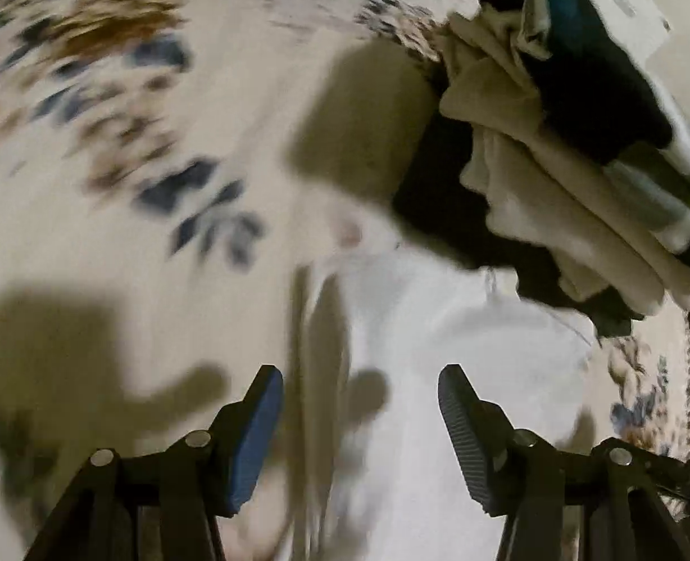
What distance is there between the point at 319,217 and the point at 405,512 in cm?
17.6

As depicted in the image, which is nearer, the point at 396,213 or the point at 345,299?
the point at 345,299

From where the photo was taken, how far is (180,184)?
0.174 metres

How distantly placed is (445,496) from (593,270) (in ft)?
0.608

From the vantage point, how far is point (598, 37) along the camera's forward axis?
91mm

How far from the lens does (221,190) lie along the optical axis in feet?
0.600

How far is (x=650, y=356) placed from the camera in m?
0.315

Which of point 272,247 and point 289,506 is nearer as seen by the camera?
point 289,506

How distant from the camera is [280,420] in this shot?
15.8 cm

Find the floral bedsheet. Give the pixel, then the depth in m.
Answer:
(77,181), 0.149 m

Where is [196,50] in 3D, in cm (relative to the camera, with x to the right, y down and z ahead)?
(-11.6, -17.8, 20.8)

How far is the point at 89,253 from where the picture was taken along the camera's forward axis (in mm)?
143

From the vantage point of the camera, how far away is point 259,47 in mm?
232

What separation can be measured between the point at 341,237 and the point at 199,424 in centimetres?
12.9

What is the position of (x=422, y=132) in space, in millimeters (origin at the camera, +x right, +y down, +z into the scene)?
(64, -123, 267)

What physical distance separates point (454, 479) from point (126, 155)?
0.270 meters

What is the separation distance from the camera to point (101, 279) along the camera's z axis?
14.3 cm
